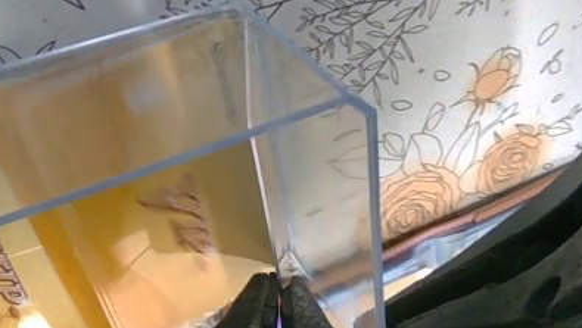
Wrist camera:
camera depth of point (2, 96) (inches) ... 5.8
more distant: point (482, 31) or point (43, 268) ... point (482, 31)
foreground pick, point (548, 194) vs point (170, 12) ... point (548, 194)
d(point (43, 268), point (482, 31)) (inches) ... 5.7
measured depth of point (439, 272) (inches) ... 5.8
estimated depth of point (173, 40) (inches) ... 6.3
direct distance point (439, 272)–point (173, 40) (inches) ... 3.4
